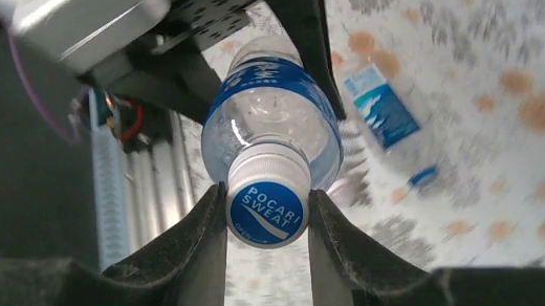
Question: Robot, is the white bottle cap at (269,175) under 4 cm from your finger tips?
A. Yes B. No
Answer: A

